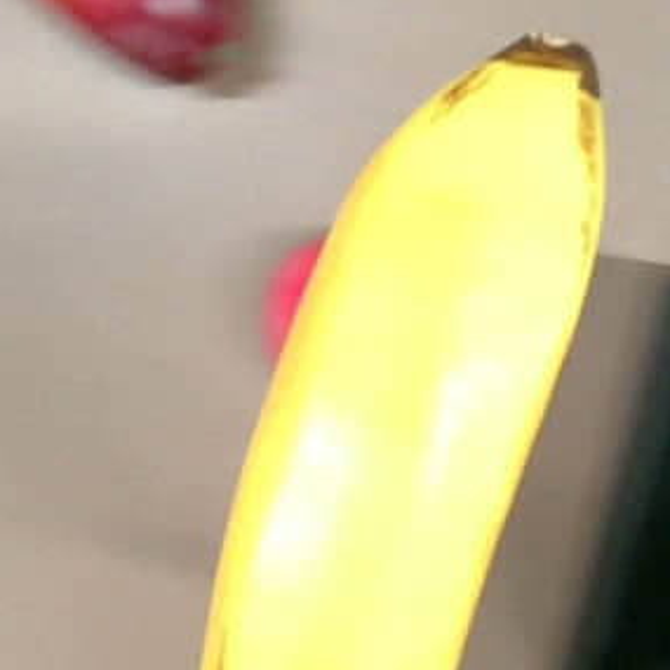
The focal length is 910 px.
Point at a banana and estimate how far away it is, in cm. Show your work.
Position in the image: (417, 367)
Endpoints: (245, 467), (497, 537)
Span in the image = sqrt((497 - 245)**2 + (537 - 467)**2) = 262 px
Actual span ~ 3.4 cm
Distance = focal length * actual span / span in the image = 910 * 3.4 / 262 = 11.8 cm
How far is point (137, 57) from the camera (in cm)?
35.8
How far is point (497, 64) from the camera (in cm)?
11.8
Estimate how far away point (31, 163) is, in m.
0.416
